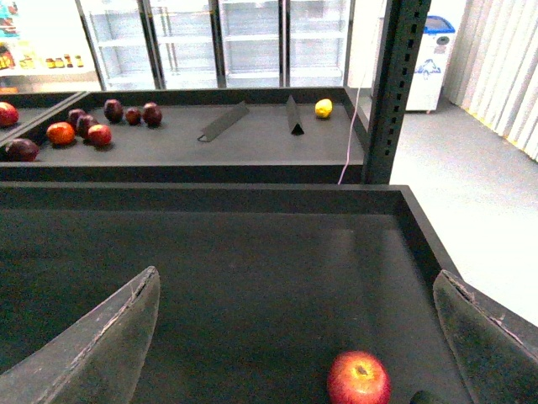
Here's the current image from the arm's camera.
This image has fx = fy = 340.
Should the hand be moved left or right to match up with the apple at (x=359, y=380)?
right
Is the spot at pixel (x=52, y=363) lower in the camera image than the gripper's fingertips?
yes
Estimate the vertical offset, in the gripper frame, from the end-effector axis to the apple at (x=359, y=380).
32.5cm down
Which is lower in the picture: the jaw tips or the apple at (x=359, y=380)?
the apple at (x=359, y=380)
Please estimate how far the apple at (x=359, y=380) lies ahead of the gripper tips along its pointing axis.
~17.4cm
